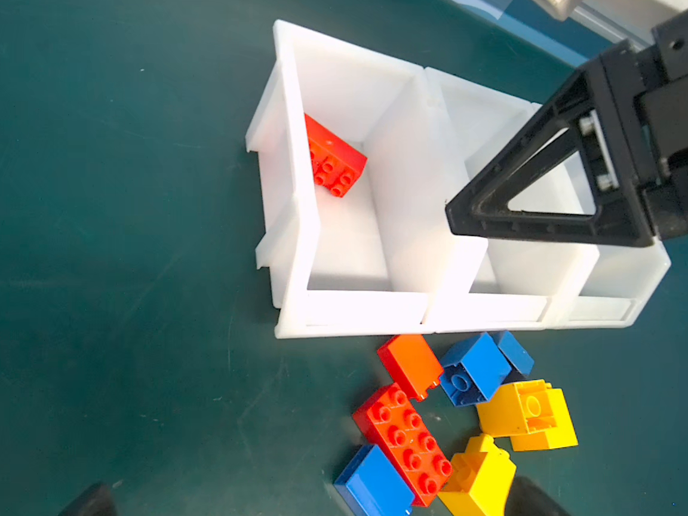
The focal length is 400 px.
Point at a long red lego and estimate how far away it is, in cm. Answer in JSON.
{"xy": [389, 422], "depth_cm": 24.9}
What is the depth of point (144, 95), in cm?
27.8
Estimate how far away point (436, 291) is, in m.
0.265
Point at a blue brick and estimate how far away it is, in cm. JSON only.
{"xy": [513, 350], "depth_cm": 29.6}
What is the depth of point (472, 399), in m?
0.282
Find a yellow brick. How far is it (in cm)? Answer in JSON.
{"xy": [473, 494], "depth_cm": 24.3}
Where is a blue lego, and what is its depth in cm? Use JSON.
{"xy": [373, 490], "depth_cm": 23.1}
